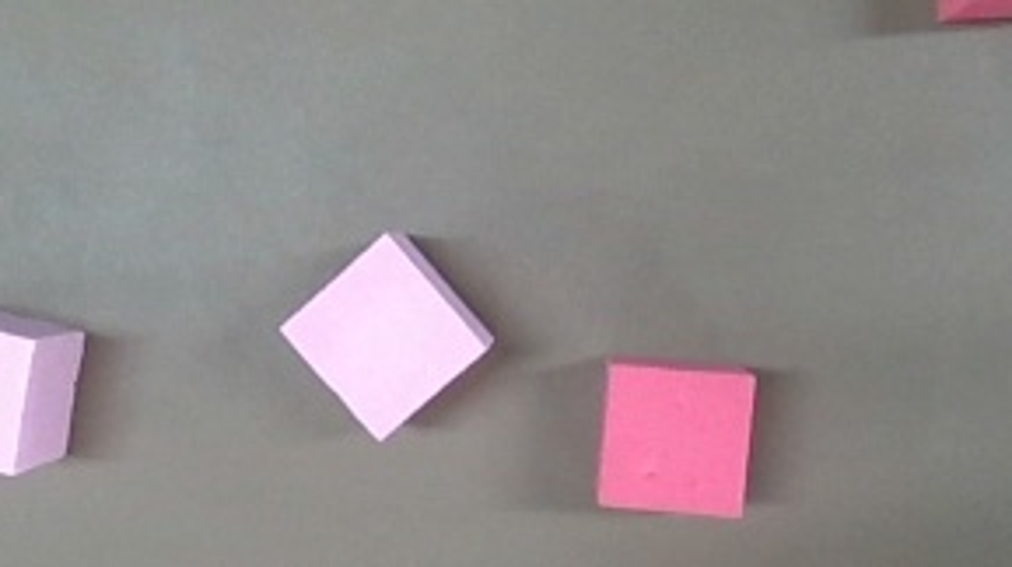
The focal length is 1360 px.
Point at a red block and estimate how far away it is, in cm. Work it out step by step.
Location: (677, 442)
Endpoints: (604, 434), (751, 445)
Size in the image = √((751 − 604)² + (445 − 434)²) = 147 px
Physical size ≈ 6.0 cm
Distance from the camera = focal length × physical size ÷ size in the image = 1360 × 6.0 ÷ 147 = 55.5 cm
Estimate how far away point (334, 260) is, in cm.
61.7
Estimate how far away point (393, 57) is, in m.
0.600
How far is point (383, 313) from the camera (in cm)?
56.0
